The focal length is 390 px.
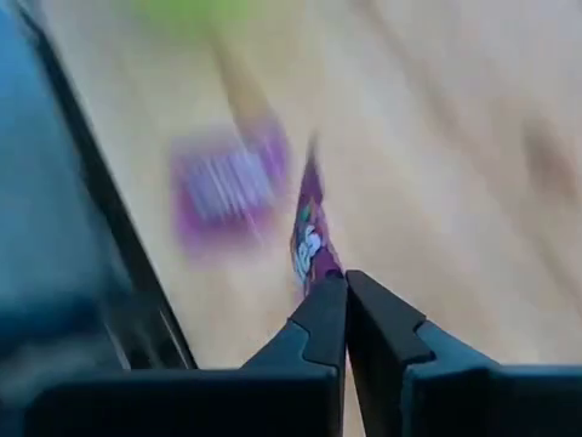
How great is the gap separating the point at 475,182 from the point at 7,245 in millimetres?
371

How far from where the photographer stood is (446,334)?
6.7 cm

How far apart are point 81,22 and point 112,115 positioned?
0.10m

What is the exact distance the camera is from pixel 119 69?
12.63 inches

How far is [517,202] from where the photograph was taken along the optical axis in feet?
0.69

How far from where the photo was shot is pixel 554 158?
0.673ft

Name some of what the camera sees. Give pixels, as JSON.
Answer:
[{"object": "seventh purple packet", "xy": [312, 243]}]

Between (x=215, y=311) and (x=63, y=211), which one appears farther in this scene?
(x=63, y=211)

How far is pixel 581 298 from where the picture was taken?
0.639 feet

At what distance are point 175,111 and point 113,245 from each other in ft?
0.37

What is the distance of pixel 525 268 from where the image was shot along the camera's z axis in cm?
20.5

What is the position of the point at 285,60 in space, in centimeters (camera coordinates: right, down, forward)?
(-0.3, -10.8, 26.9)

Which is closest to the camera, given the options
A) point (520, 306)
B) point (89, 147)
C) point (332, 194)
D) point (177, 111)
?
point (520, 306)

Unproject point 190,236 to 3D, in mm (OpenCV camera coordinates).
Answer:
(-70, 12, 282)

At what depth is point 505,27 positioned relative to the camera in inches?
8.67

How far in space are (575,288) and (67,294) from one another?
344 millimetres

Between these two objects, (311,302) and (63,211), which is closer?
(311,302)

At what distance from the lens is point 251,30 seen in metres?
0.28
